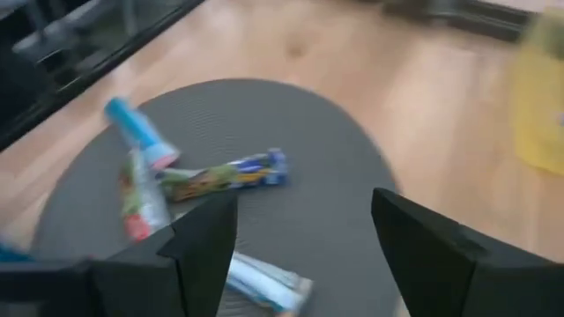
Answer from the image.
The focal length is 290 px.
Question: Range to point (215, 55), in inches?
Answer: roughly 17.4 inches

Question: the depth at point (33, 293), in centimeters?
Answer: roughly 3.5 centimeters

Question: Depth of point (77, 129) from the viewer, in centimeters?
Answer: roughly 35.6 centimeters

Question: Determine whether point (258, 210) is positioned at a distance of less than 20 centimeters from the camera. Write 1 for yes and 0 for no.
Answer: 0

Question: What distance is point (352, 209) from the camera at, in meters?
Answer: roughly 0.296 meters

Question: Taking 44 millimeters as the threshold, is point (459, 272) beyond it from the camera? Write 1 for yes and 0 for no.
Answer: 1

